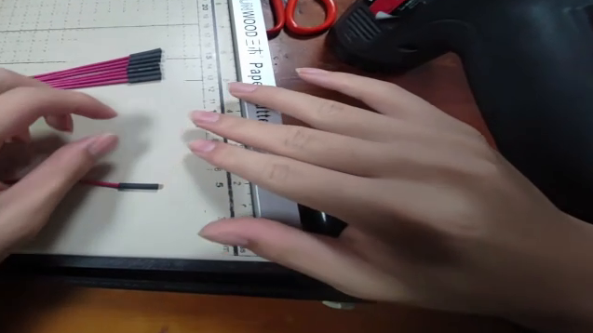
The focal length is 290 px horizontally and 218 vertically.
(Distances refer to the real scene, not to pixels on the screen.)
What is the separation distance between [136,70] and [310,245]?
135 mm

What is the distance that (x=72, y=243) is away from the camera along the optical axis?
121mm

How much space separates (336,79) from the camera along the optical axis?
0.486 ft

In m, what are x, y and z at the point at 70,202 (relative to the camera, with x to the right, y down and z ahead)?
(-0.104, 0.029, 0.122)

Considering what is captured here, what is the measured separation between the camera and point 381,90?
145 mm

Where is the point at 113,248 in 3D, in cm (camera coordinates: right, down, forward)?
(-8.0, 5.4, 12.9)

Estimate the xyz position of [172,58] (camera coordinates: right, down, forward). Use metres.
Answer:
(-0.065, -0.081, 0.151)

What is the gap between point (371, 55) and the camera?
216 millimetres

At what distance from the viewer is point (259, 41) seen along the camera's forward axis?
161mm

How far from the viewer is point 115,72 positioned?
13.6cm

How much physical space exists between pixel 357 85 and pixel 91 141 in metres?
0.122

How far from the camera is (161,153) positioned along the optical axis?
141mm

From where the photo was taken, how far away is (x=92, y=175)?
12.7cm

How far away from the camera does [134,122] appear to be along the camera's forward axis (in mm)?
137
